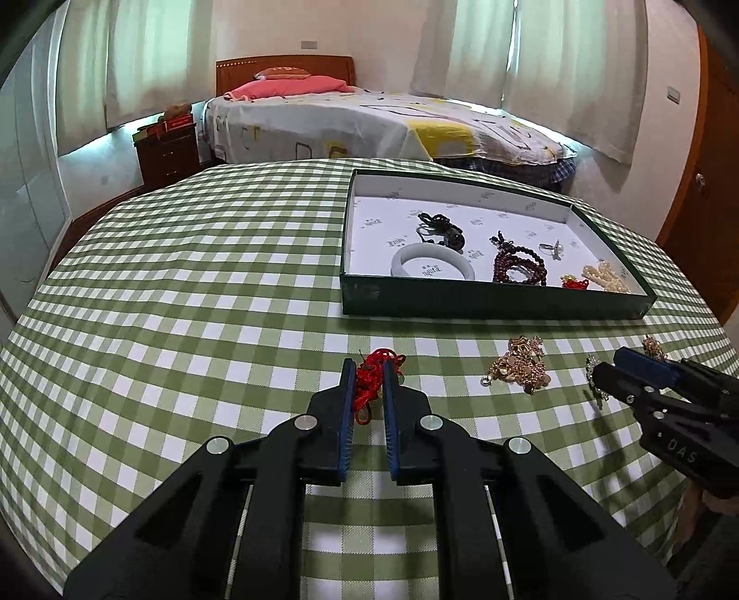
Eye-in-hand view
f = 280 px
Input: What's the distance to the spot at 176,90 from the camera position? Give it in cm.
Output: 131.1 cm, roughly.
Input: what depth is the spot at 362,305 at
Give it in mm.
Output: Around 187 mm.
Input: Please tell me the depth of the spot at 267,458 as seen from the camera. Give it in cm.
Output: The camera is 5.7 cm from the spot at 267,458.
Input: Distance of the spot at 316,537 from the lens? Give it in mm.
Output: Roughly 92 mm from the viewpoint.
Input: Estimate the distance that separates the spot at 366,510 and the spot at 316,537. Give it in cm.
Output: About 2.7 cm, straight-line.
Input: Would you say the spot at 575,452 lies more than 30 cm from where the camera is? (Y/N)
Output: N
